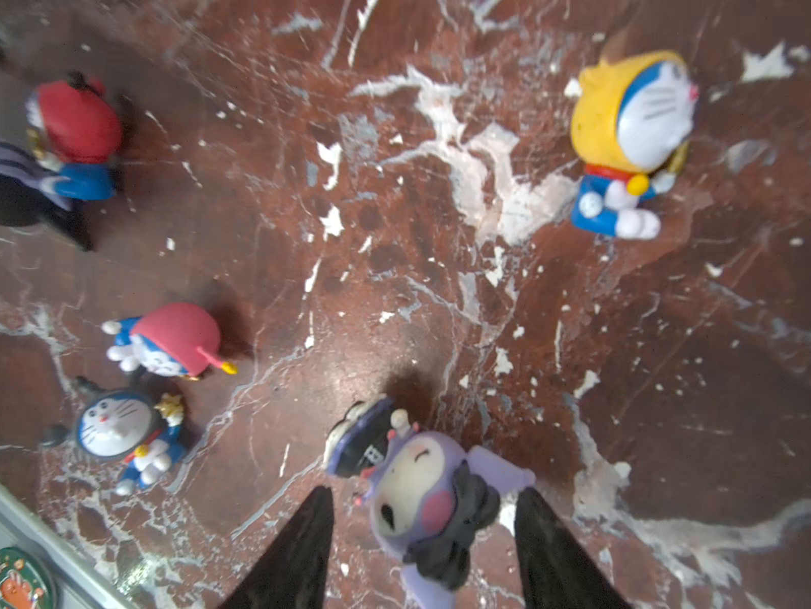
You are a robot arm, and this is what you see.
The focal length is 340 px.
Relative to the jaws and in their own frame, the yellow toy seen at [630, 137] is 0.054 m right, 0.084 m up and 0.033 m forward.
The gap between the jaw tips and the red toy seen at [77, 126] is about 0.186 m.
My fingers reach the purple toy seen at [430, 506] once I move 0.004 m right, 0.005 m down and 0.002 m forward.
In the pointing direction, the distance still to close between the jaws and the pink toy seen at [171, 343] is 0.049 m.
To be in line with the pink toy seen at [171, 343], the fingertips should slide 0.092 m left.
